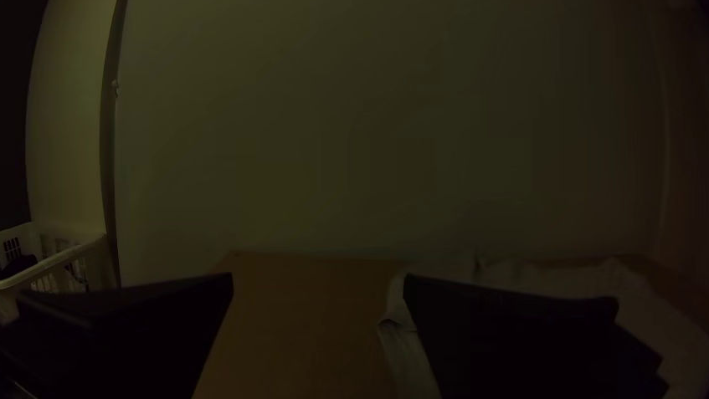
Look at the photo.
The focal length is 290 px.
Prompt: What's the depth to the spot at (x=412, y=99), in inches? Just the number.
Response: 21.7

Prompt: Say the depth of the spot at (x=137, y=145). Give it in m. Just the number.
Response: 0.536

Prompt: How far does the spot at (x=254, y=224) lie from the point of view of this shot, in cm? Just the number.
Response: 58.3

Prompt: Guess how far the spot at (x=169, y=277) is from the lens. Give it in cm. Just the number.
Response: 59.9

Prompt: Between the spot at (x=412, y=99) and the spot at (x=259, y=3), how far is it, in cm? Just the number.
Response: 38.6

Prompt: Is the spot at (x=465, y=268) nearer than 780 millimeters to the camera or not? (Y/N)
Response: Y

